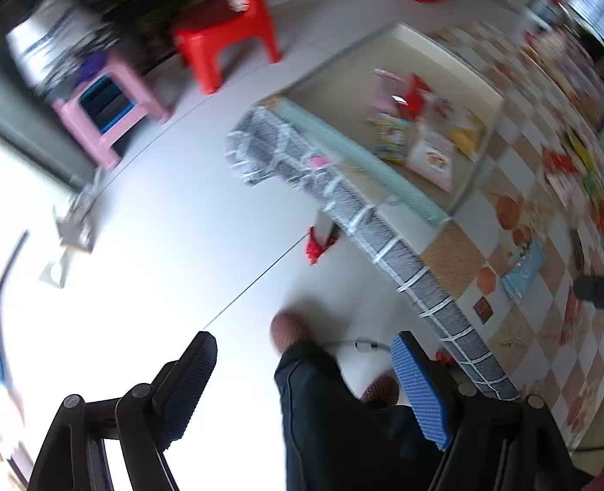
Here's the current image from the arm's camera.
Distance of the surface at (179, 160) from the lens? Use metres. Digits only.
0.876
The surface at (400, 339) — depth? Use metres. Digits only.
0.098
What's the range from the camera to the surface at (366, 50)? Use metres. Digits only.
0.294
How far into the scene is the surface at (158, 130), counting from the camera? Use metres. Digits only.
0.918
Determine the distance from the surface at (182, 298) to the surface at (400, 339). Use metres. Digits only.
0.780
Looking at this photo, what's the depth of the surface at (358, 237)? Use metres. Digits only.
0.278
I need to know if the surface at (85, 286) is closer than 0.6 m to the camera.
No.
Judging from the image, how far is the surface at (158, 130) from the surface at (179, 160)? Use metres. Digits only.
0.218
